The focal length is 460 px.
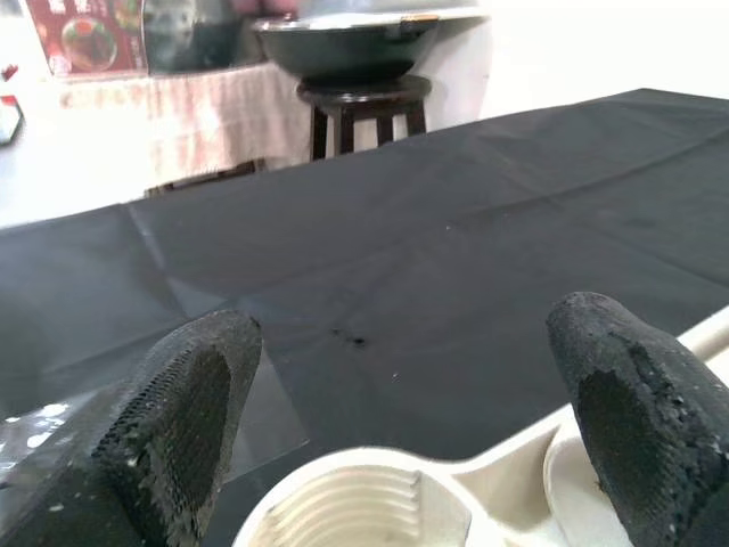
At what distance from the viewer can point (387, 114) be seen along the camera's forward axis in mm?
880

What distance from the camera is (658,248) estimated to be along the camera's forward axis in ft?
1.18

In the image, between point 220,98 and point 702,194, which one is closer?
point 702,194

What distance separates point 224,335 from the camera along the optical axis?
81mm

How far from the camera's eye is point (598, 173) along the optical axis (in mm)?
490

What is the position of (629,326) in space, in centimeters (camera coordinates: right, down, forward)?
(4.5, 0.9, 7.8)

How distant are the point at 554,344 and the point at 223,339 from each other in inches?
2.67

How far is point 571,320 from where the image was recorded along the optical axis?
0.09 meters

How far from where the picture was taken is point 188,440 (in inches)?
2.73

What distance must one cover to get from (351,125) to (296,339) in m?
0.68

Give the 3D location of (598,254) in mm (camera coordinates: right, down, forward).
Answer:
(180, -12, 357)

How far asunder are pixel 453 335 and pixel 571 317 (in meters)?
0.19

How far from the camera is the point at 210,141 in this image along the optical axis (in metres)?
1.12

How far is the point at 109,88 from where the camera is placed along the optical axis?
974mm

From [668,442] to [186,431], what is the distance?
0.229 ft

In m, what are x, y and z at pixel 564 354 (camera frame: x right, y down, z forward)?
(0.040, 0.017, 0.094)

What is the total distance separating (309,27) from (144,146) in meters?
0.48

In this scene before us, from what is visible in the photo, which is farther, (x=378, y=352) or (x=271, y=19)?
(x=271, y=19)

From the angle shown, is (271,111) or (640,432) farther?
(271,111)

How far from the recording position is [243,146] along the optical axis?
1167 mm

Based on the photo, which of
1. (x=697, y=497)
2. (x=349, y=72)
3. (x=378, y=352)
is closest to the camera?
(x=697, y=497)

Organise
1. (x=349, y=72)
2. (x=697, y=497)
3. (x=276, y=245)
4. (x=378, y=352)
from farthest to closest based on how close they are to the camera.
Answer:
(x=349, y=72), (x=276, y=245), (x=378, y=352), (x=697, y=497)
